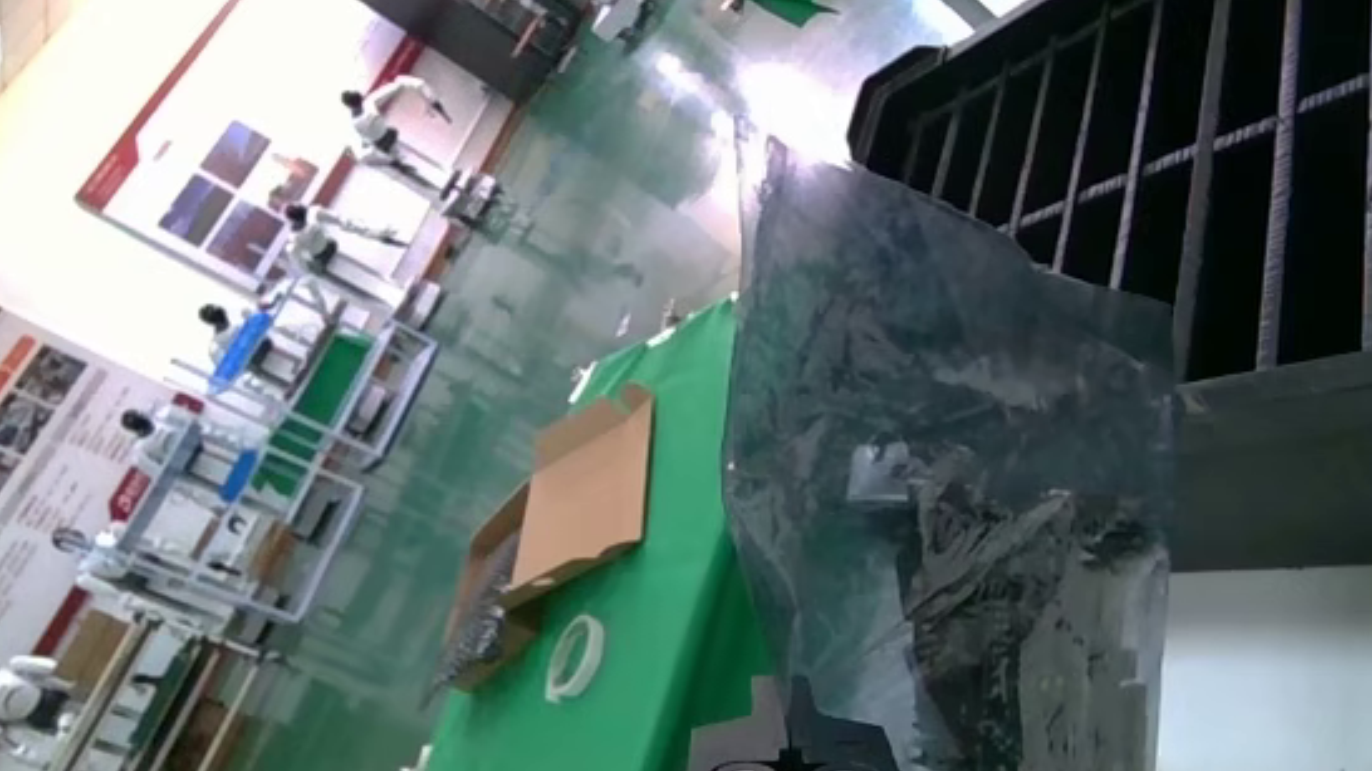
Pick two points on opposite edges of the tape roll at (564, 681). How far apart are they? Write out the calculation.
Real size ≈ 9.4 cm
Edge pixels: (554, 701), (595, 621)
Size in the image = √((595 − 554)² + (701 − 621)²) = 90 px
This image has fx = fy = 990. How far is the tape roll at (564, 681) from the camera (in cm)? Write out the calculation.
Depth = focal length × real size / size in the image = 990 × 9.4 / 90 = 103.4 cm
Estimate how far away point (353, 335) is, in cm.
630.7
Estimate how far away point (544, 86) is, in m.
8.323
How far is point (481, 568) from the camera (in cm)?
133.3
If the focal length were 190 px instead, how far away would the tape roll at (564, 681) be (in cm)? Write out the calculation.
Depth = focal length × real size / size in the image = 190 × 9.4 / 90 = 19.8 cm
